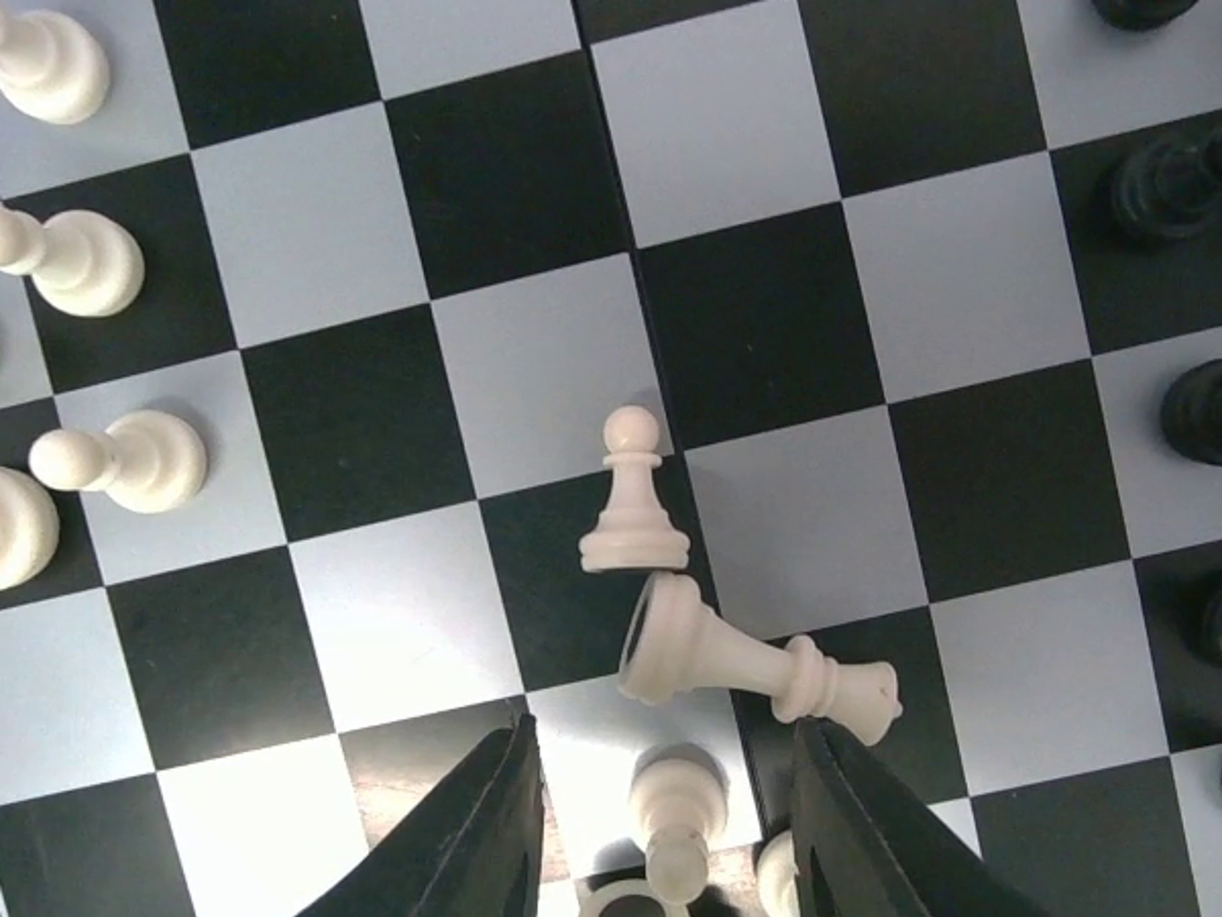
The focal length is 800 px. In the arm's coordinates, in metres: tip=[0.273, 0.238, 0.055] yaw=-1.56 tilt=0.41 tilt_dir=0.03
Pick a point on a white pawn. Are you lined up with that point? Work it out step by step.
White pawn: pixel (147, 463)
Where the gripper would land: (667, 696)
Error right in the picture ≈ -0.076 m
Error up in the picture ≈ 0.037 m
Picture right, in the arm's axes = (cos(yaw), sin(yaw)) = (cos(-1.56), sin(-1.56)) = (0.011, -1.000)
Picture up, in the arm's axes = (-sin(yaw), cos(yaw)) = (1.000, 0.011)
Move = error right * picture right + error up * picture up = -0.076 * (0.011, -1.000) + 0.037 * (1.000, 0.011) = (0.036, 0.076) m
Goal = tip + move = (0.273, 0.238) + (0.036, 0.076) = (0.309, 0.314) m
Length of the move = sqrt(0.036^2 + 0.076^2) = 0.084 m
Lined up (within 0.02 m)? 0.084 >= 0.02, so no
